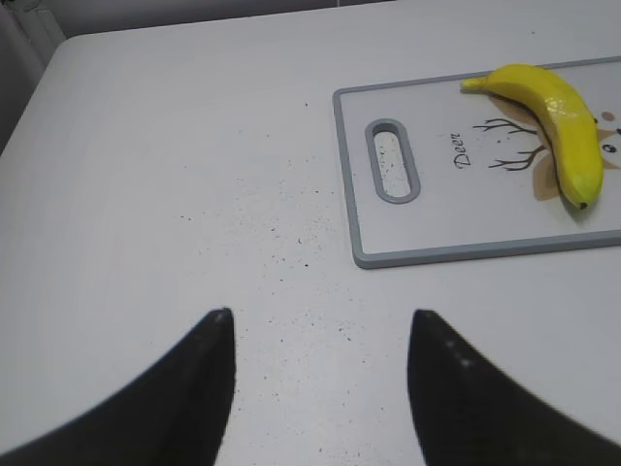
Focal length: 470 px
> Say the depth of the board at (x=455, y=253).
About 38.2 cm.
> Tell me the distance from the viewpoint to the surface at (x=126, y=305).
About 38.8 cm.
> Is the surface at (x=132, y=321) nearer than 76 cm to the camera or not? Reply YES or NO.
YES.
